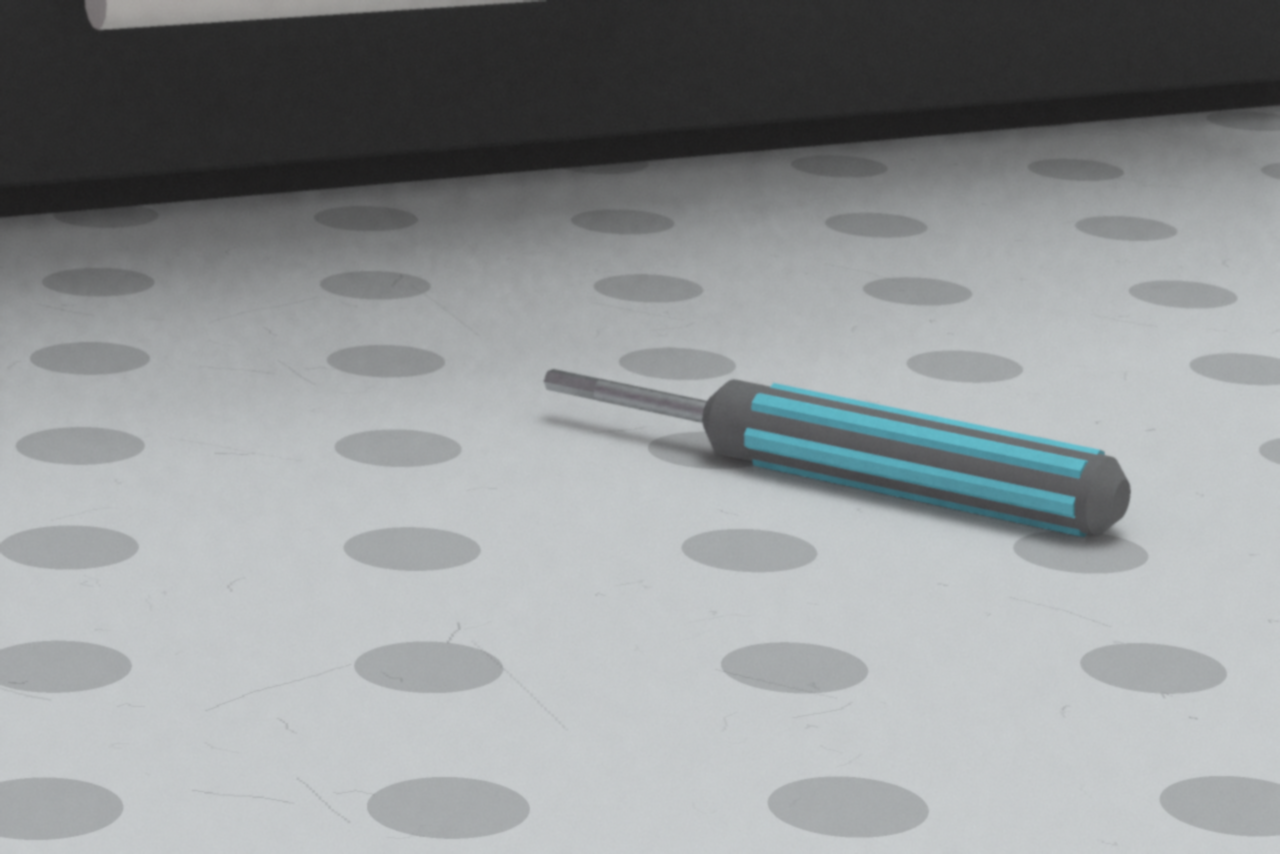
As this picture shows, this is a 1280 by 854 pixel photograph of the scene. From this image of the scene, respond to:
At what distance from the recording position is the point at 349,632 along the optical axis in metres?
0.573

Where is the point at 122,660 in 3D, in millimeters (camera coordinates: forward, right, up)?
(559, -71, -32)

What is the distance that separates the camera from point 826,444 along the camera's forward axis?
64.2 cm

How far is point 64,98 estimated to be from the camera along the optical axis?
0.779 meters

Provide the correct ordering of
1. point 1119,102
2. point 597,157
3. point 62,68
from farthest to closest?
1. point 1119,102
2. point 597,157
3. point 62,68

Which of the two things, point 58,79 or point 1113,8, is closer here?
point 58,79

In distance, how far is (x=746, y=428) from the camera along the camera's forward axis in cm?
64.9

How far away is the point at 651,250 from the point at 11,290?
0.412ft

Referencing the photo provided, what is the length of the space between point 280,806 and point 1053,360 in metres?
0.250

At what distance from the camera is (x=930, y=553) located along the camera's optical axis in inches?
24.26

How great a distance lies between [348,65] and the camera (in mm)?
806

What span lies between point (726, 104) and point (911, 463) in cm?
23.0

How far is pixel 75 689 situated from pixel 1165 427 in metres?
0.217

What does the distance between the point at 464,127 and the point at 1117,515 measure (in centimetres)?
23.9

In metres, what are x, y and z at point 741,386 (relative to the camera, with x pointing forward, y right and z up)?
(0.653, 0.016, 0.006)

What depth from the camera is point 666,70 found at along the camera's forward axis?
0.842 metres

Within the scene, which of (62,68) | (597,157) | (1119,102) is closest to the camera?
(62,68)

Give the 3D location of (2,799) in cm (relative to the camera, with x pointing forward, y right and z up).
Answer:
(50.9, -8.0, -4.7)

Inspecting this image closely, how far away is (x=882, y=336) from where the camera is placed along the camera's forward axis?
2.406 feet

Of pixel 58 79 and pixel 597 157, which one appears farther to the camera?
pixel 597 157

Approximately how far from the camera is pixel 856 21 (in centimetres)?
86.1

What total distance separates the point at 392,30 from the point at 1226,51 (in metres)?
0.207
